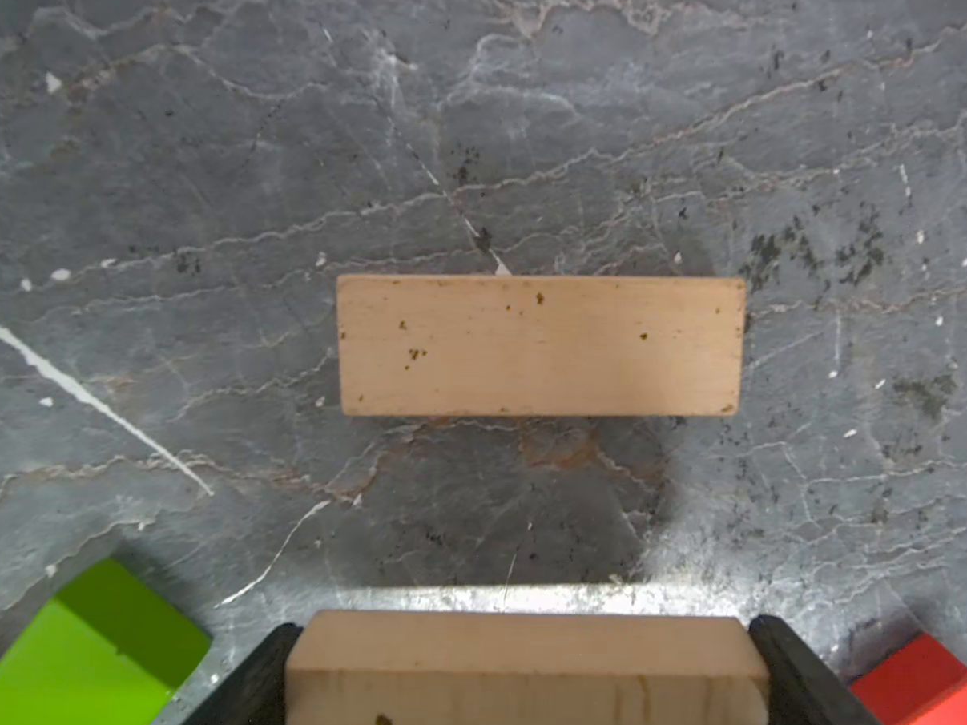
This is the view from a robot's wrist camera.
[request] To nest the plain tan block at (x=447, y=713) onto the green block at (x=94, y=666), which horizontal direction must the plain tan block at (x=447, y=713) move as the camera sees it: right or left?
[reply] left
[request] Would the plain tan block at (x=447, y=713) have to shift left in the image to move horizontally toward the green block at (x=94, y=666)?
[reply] yes
